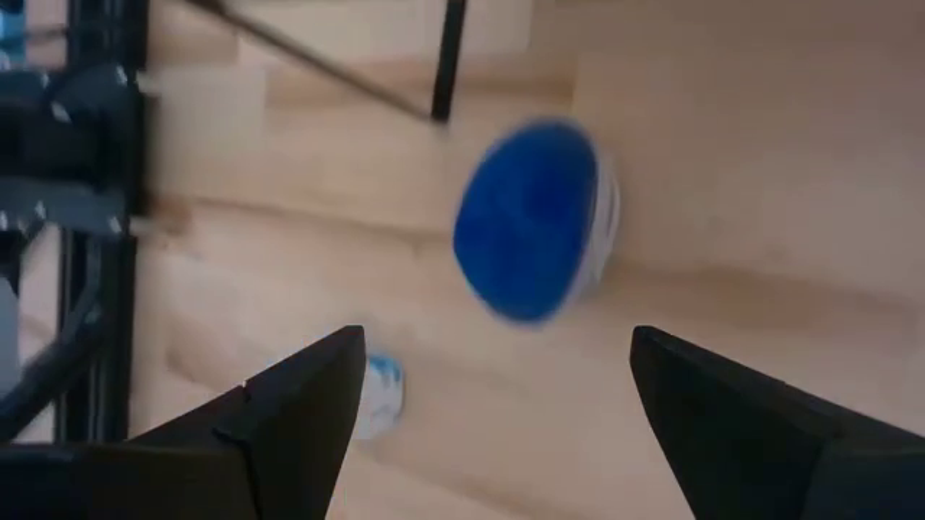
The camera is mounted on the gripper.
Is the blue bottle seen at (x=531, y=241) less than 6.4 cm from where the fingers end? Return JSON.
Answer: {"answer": true}
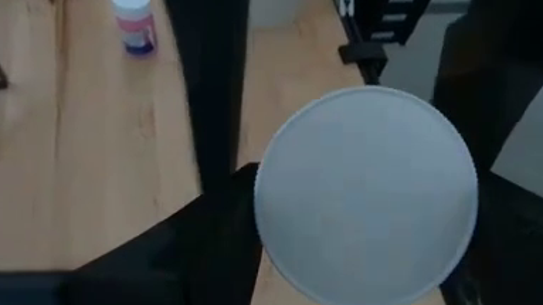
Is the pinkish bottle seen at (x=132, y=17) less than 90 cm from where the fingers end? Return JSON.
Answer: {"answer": true}
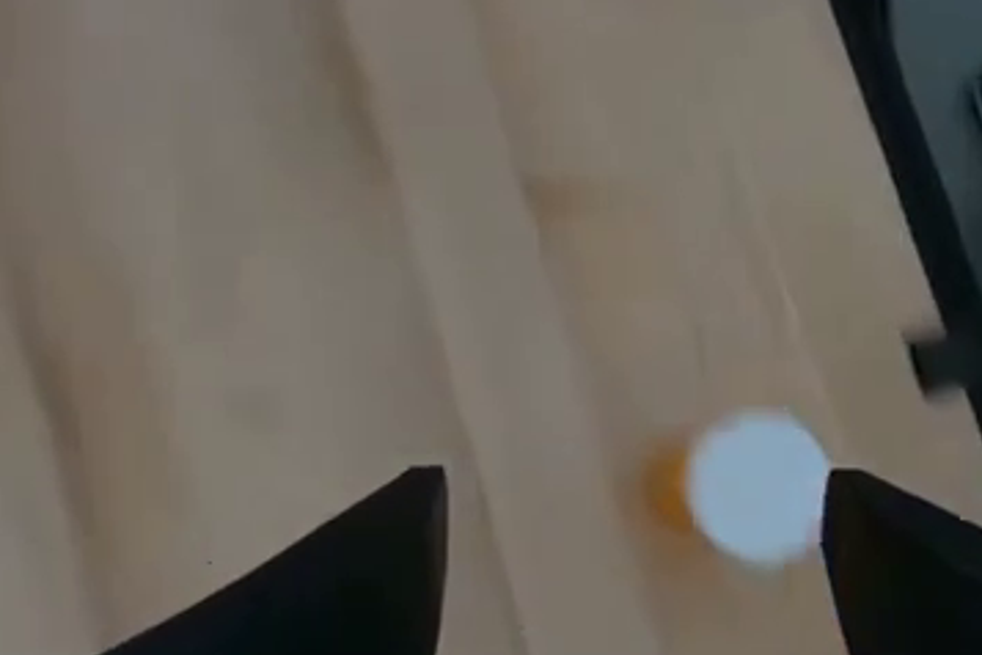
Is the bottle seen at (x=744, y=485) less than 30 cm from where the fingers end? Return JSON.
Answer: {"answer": true}
